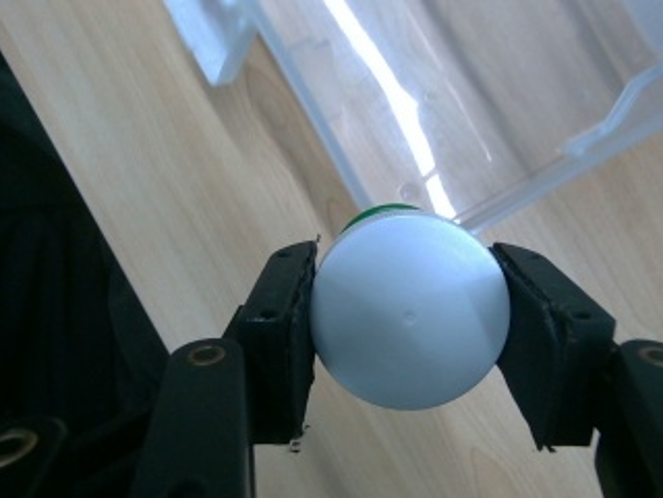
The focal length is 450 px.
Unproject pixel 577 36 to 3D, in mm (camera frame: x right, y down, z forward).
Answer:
(152, -131, 266)

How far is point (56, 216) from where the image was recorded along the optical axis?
1.129ft

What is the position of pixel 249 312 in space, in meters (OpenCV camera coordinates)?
(-0.013, 0.010, 0.075)

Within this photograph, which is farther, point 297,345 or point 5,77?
point 5,77

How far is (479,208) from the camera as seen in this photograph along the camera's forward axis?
0.884ft

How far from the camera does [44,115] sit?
29.6 centimetres

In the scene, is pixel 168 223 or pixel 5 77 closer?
pixel 168 223

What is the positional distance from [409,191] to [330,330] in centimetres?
20.0

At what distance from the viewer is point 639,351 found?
65 millimetres

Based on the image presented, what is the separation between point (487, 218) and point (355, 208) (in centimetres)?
8.1

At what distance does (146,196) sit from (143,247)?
32mm

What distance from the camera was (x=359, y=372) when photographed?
86 millimetres

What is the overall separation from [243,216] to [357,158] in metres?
0.08

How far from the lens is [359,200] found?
0.906 feet

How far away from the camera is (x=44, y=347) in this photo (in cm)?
33.8

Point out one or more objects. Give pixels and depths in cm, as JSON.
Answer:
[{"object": "small white-capped bottle", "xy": [407, 322], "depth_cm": 8.3}]

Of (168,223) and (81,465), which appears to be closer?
(81,465)

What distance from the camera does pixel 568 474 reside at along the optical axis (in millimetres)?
262
